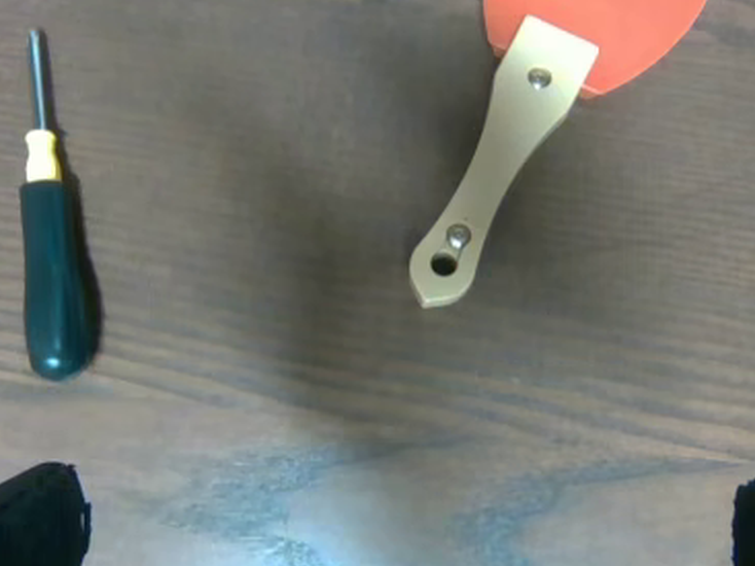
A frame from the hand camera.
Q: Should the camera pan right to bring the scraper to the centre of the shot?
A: yes
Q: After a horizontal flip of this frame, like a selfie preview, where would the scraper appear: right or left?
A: left
